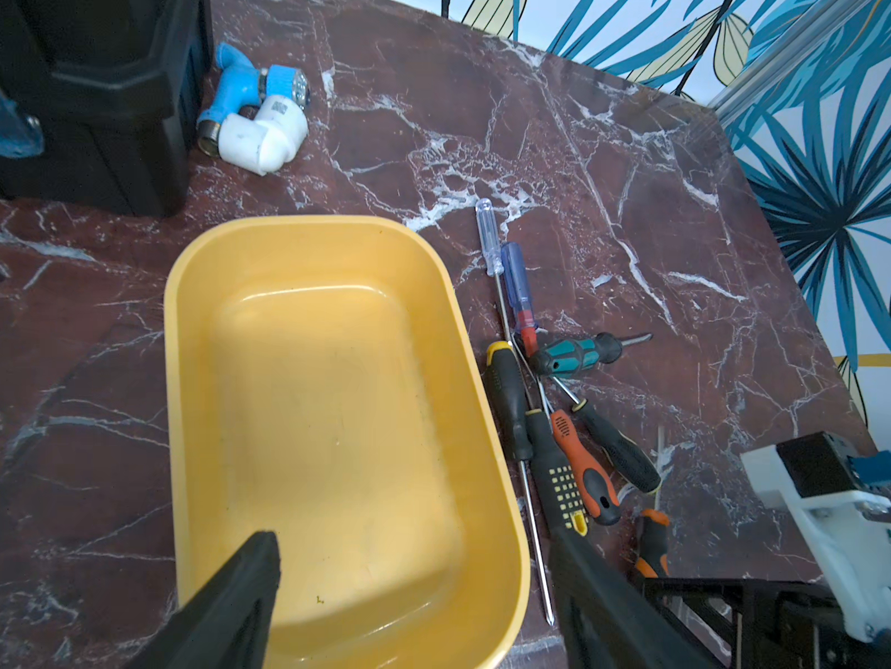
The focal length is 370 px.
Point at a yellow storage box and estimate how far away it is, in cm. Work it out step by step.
Position in the image: (179, 405)
Endpoints: (170, 452), (497, 437)
Span in the image = sqrt((497 - 170)^2 + (452 - 437)^2) = 327 px
Real span: about 16.5 cm
Distance = focal length * real span / span in the image = 370 * 16.5 / 327 = 18.7 cm
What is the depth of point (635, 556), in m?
0.297
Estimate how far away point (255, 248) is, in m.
0.236
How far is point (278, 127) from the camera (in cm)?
28.8
